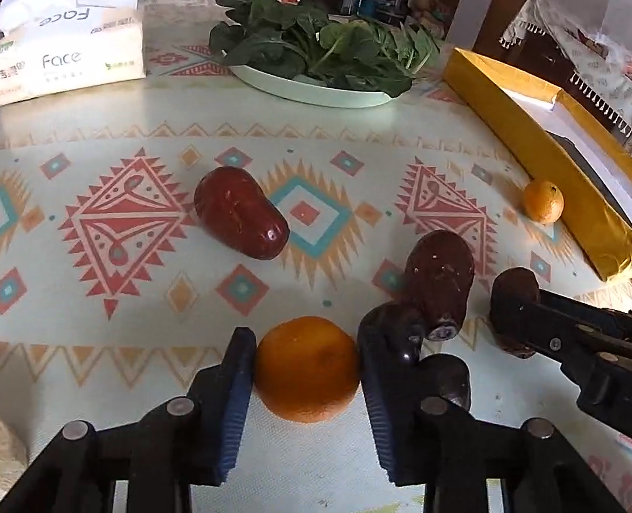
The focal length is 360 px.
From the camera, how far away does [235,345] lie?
0.353ft

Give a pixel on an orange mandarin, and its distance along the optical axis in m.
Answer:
(308,369), 0.104 m

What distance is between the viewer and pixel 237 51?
23.8cm

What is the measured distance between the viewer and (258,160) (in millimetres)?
207

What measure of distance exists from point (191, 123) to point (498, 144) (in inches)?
10.60

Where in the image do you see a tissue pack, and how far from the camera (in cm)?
(65,51), 19.1 cm

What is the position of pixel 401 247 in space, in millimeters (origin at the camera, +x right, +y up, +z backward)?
(45, 5, -186)

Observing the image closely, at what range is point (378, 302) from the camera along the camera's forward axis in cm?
16.1

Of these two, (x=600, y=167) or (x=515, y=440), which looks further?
(x=600, y=167)

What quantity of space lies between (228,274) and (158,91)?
18.1 cm

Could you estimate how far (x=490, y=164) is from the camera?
269mm

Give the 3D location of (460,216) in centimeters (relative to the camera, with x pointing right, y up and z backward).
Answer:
(9.1, 2.5, -21.4)

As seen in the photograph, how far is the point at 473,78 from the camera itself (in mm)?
325

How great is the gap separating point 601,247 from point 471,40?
9.388 ft

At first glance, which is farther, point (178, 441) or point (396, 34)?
point (396, 34)

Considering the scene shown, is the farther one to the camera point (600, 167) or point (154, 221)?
point (600, 167)

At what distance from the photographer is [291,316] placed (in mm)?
148

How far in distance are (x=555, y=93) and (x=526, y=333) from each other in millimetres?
486

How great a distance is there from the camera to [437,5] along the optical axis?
103.53 inches
